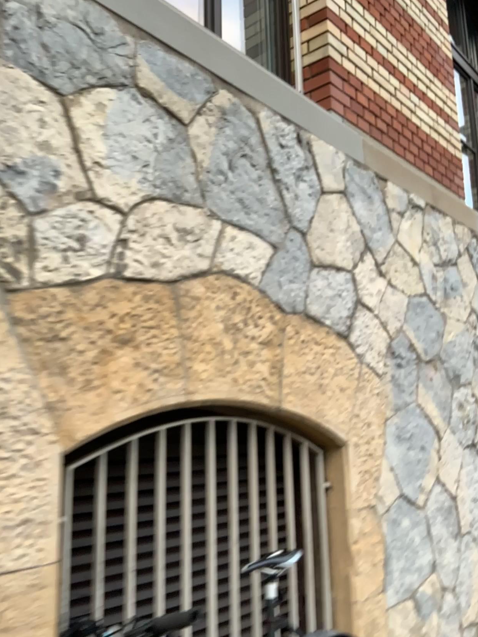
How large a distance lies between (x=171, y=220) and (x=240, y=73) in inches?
31.4

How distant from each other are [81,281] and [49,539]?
658mm

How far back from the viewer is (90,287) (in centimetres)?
172

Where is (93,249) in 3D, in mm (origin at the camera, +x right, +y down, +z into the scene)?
(-407, -192, 1738)

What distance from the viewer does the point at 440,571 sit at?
3031mm

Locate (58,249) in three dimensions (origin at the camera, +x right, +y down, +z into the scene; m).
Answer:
(-0.48, -0.18, 1.65)

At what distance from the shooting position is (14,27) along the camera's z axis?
5.39 feet

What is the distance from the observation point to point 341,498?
97.8 inches

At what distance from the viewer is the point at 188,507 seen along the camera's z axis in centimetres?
203

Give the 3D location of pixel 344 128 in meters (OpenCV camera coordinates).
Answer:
(0.50, -0.90, 2.90)

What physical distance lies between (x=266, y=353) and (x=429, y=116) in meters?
2.59

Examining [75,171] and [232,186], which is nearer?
[75,171]

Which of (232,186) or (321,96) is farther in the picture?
(321,96)

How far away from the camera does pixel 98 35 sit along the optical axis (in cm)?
185

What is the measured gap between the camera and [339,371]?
2549 mm

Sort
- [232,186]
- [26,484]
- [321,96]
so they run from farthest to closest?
[321,96], [232,186], [26,484]

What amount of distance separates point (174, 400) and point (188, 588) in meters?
0.64

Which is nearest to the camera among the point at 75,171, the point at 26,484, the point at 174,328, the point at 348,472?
the point at 26,484

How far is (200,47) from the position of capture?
2221mm

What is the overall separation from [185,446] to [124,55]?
1.24 metres

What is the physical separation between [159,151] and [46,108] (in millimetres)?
402

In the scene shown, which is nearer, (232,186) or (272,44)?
(232,186)

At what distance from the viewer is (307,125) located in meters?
2.69
